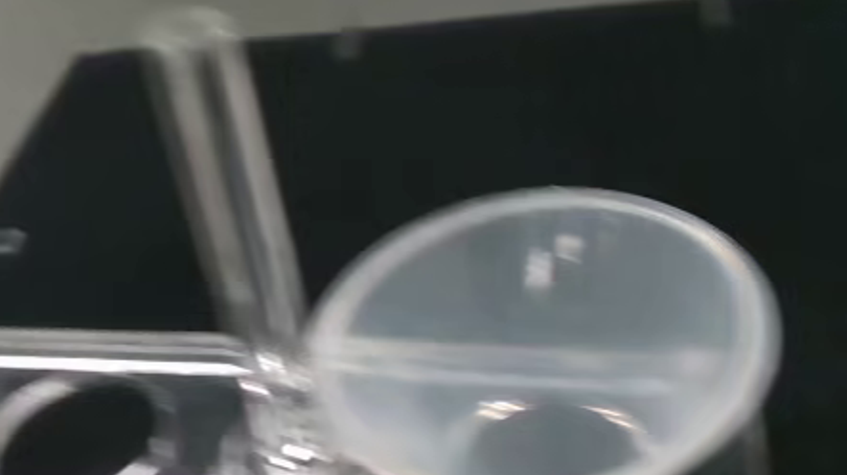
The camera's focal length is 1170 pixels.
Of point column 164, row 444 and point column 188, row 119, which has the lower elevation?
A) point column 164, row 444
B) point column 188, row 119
A
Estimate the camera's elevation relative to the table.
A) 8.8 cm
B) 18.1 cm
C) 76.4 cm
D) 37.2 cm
D
